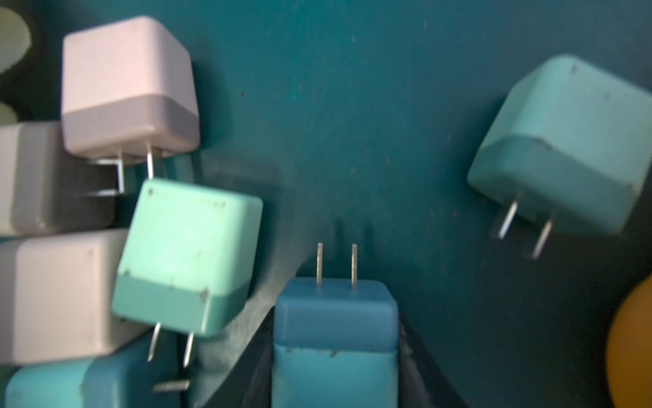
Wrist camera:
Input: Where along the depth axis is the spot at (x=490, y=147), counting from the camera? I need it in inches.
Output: about 3.5 inches
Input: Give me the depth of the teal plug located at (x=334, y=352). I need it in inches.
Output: about 2.7 inches
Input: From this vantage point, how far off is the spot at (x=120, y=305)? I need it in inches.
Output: about 3.1 inches
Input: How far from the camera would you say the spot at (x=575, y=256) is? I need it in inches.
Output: about 3.7 inches
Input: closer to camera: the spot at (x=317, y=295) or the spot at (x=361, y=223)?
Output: the spot at (x=317, y=295)
